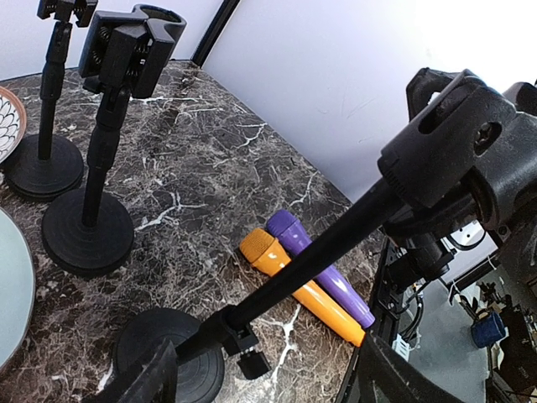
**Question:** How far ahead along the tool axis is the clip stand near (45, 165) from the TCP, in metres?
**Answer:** about 0.206 metres

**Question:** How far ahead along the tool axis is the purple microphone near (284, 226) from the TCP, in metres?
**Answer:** about 0.302 metres

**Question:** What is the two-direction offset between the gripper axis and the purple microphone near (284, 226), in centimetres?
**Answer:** right 2.8 centimetres, down 11.2 centimetres

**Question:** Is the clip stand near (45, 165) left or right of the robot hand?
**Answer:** left

